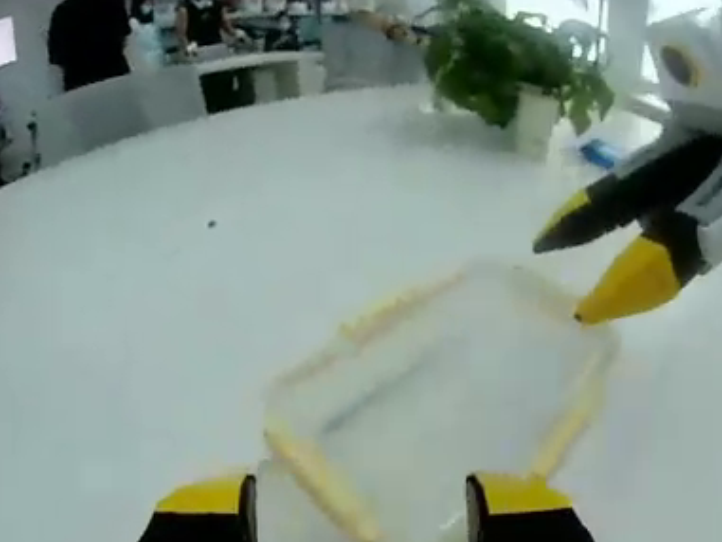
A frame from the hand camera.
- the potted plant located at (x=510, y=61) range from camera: 580 mm
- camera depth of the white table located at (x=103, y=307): 305 mm
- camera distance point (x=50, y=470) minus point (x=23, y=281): -167 mm
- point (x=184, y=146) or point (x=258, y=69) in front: point (x=184, y=146)
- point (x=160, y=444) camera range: 203 mm
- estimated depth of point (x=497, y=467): 197 mm
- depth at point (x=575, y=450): 202 mm
